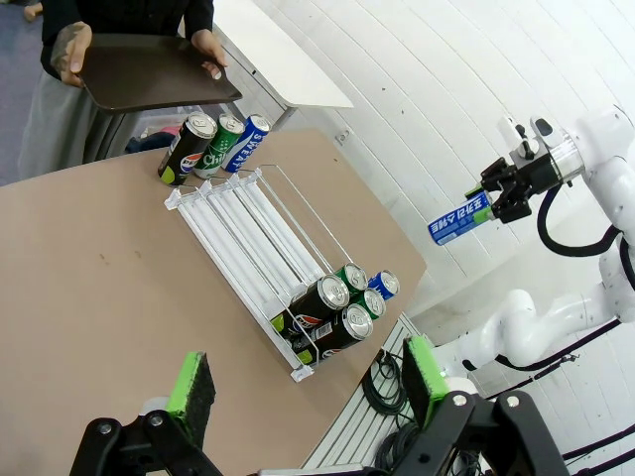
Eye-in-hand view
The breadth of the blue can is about 4.5 cm.
